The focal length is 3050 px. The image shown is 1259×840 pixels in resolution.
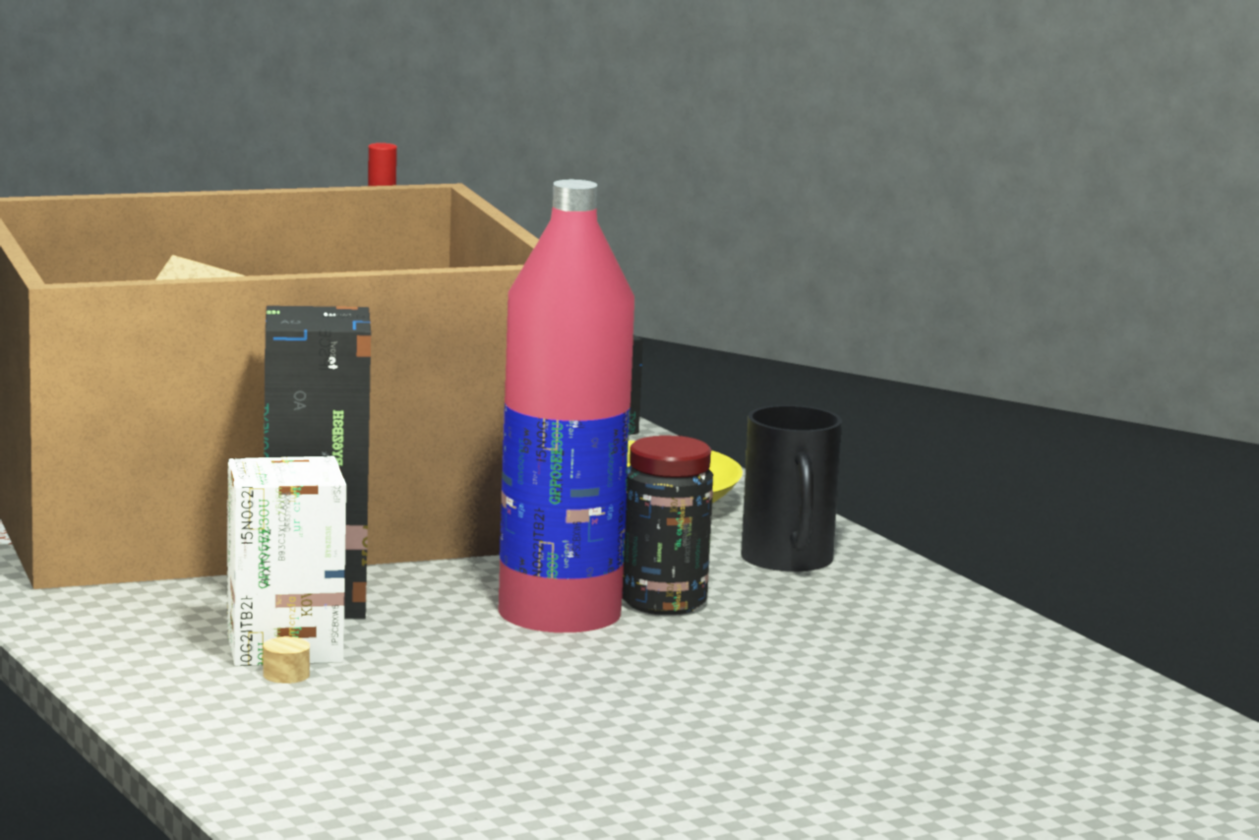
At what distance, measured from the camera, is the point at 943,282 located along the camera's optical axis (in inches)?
212.85

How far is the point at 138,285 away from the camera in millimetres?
2137

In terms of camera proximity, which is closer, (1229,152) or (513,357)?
(513,357)

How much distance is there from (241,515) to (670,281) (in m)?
3.681

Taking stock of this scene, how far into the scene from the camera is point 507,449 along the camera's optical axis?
2125 mm

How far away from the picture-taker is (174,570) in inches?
86.78

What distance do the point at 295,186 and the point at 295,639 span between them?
4051 mm

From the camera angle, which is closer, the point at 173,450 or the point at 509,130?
the point at 173,450

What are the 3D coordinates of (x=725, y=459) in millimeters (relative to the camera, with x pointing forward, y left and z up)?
(2451, -77, -32)

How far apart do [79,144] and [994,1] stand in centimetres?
203.2

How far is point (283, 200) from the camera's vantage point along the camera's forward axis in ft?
8.050

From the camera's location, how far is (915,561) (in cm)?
231.7

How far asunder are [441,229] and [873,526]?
88.70 inches

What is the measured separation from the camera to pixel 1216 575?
4512 millimetres

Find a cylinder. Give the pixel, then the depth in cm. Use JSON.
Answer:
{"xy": [286, 660], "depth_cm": 201.4}

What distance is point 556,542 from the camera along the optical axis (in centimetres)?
211.5

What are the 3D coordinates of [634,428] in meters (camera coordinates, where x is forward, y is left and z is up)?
(2.610, -0.005, -0.007)

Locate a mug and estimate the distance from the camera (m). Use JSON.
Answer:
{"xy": [791, 488], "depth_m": 2.262}
